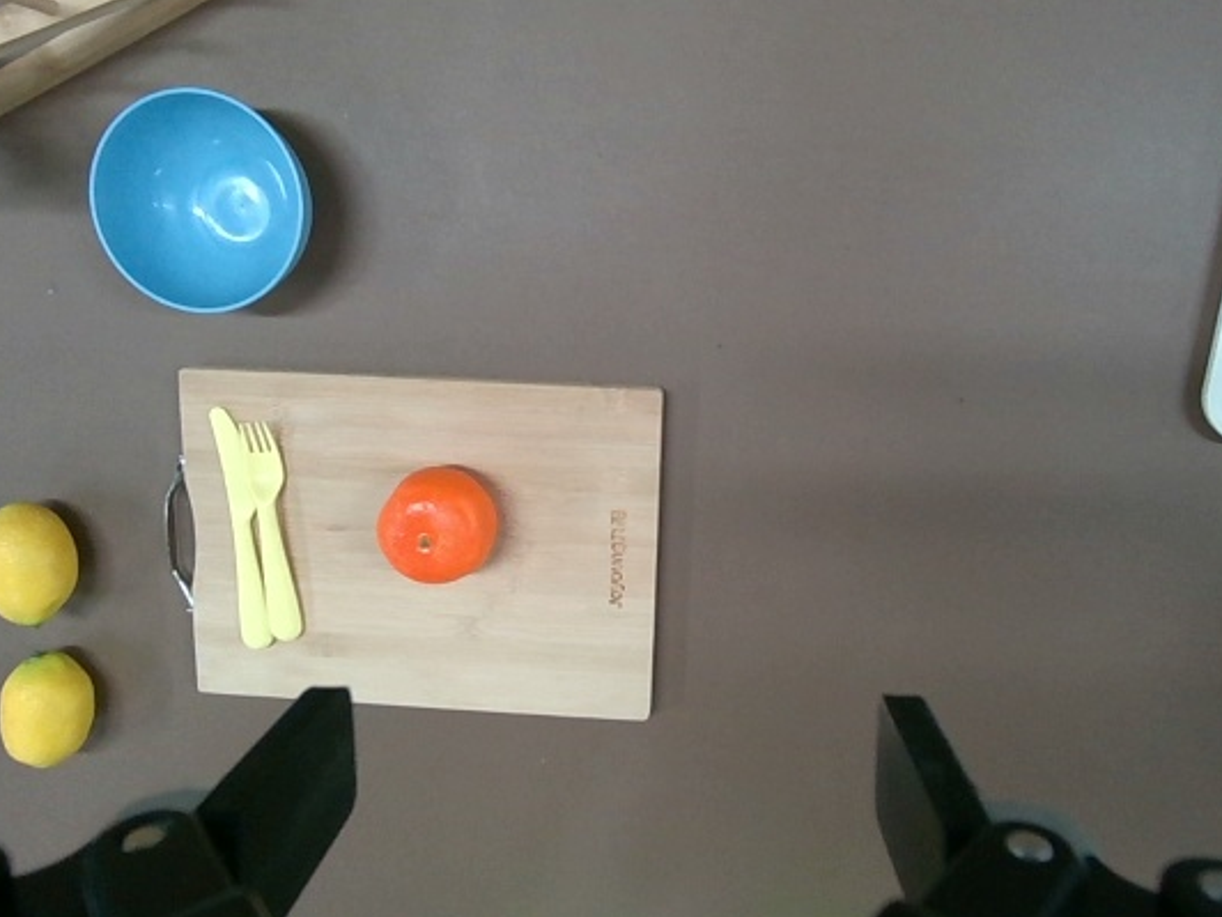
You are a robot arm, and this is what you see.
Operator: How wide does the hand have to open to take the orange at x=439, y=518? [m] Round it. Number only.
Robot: 0.07
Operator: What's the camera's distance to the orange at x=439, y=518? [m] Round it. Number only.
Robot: 0.56
